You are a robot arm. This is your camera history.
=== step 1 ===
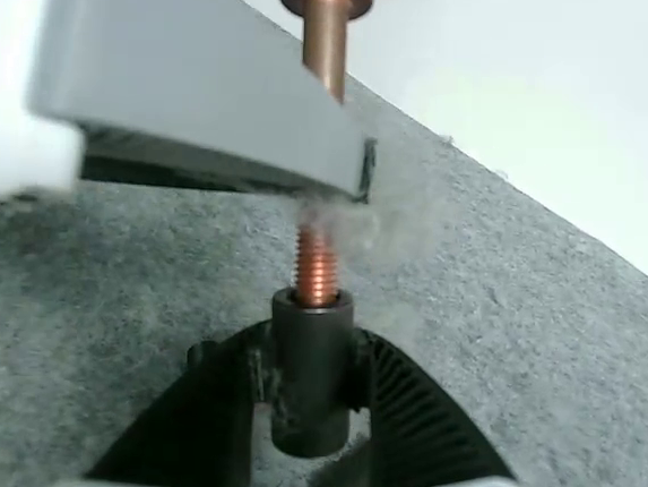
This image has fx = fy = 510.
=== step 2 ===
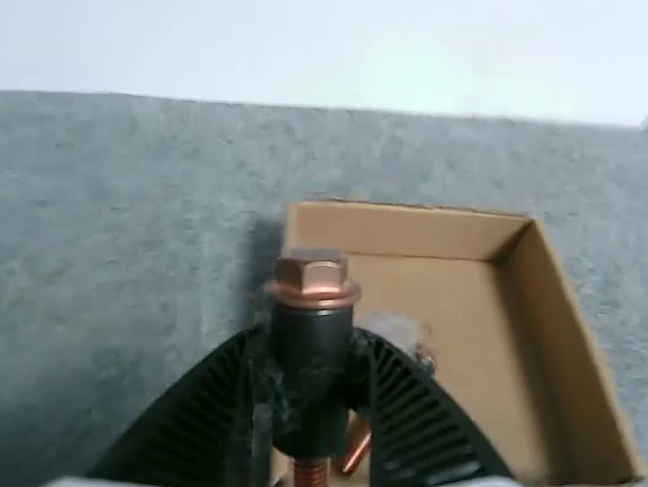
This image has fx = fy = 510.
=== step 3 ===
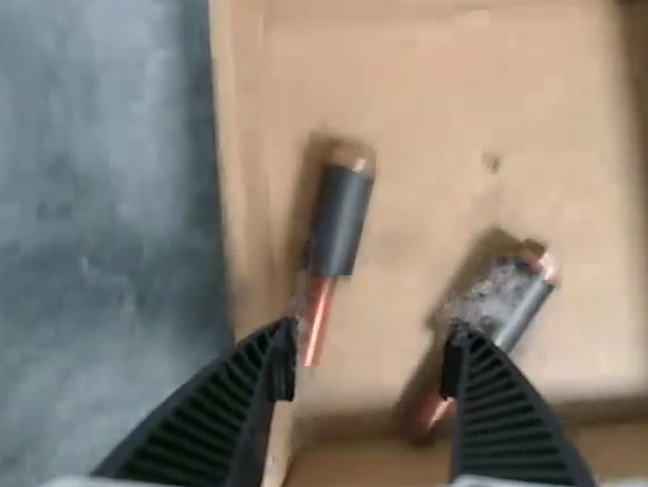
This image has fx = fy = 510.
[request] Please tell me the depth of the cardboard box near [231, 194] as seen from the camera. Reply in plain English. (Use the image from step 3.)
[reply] It's about 14.0 cm away.
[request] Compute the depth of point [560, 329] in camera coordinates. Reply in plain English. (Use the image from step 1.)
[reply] Approximately 33.5 cm.
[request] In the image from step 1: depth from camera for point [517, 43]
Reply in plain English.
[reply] About 45.2 cm.
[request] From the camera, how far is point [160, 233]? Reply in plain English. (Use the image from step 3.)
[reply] About 17.1 cm.
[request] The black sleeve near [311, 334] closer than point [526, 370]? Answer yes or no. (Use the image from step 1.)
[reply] yes
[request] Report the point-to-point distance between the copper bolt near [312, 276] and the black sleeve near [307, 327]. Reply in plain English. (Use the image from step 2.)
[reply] roughly 1.1 cm
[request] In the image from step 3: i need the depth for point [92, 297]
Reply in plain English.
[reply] Maybe 16.9 cm.
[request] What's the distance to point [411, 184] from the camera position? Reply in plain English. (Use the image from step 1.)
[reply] 42.7 cm, roughly.
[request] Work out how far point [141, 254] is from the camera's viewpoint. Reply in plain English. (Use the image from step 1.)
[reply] I'd estimate 27.2 cm.
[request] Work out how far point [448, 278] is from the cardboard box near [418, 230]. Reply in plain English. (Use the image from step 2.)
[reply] Straight line: 3.8 cm.
